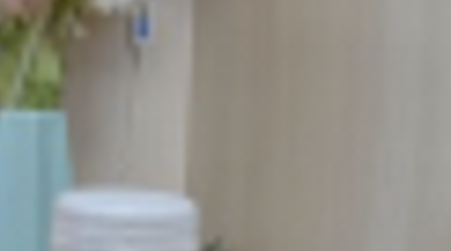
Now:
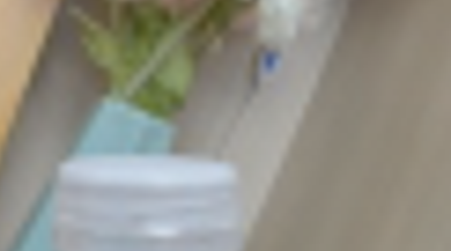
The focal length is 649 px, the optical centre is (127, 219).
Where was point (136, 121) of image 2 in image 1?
[29, 120]
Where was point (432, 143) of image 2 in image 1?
[286, 38]
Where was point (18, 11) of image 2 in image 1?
out of view
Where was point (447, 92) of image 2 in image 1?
out of view
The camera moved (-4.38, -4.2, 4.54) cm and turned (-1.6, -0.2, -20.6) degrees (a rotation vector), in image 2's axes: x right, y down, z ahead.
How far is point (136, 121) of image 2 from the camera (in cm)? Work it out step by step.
Match in image 1: (29, 120)
Lens distortion: small
With the camera's turn undone = (29, 120) rotated by (1.6, 0.2, 20.6) degrees = (75, 74)
Parallax in x = 75 - 136 = -61 px
Pixels from centre = 75 - 127 = -52 px
Depth = (focal length * move right - pixels from centre * move ahead) / parallax = (649 * (-4.38) - (-52) * 4.54) / (-61) = (-2842.62 - (-236.08)) / (-61) = -2606.54 / (-61) = 42.7 cm
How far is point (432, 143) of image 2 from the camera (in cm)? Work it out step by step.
Match in image 1: (286, 38)
Lens distortion: too large to triangulate
Depth by eye ~ 38.2 cm
